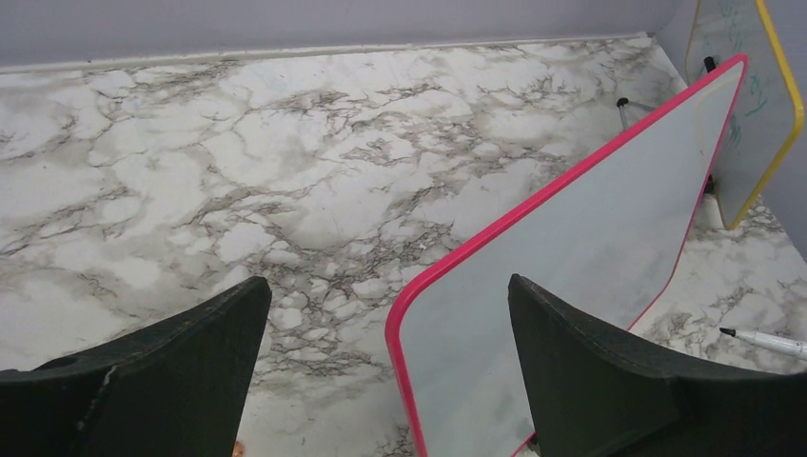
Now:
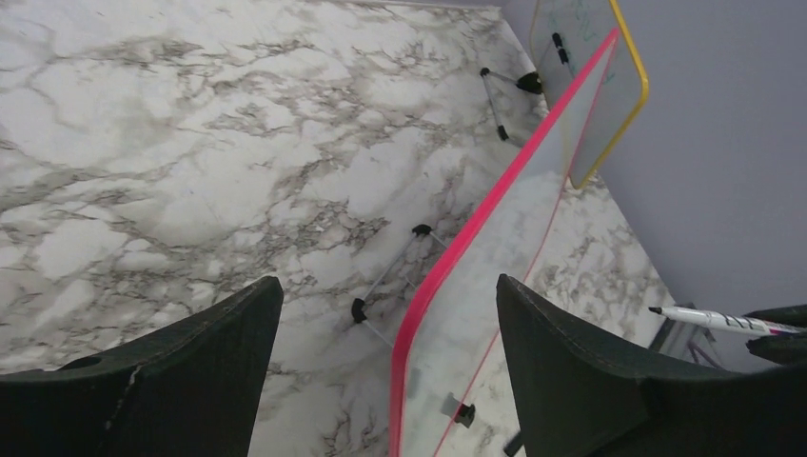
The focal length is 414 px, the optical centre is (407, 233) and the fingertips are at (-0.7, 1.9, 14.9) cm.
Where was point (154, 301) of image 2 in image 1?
[285, 288]
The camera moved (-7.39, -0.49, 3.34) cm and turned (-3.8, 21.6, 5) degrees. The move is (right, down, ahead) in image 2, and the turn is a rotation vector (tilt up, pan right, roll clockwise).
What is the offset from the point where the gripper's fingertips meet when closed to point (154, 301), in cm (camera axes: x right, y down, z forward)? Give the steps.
Match in image 1: (285, 288)
Lens distortion: small
With the camera's turn undone = (285, 288) rotated by (3.8, -21.6, -5) degrees = (91, 289)
Shift in x = 91 - 154 = -63 px
Pixels from centre = 91 - 407 = -316 px
Depth = (focal length * move right - pixels from centre * move ahead) / shift = (414 * (-7.39) - (-316) * 3.34) / (-63) = (-3059.46 - (-1055.44)) / (-63) = -2004.02 / (-63) = 31.8 cm
Right of the camera ~ -19.7 cm
Down from the camera ~ 5.3 cm
Offset = (right, down, depth) - fingertips = (-19.7, 5.3, 31.8) - (-0.7, 1.9, 14.9) = (-19.0, 3.4, 16.9) cm
Would closing now pinch that exact spot? no
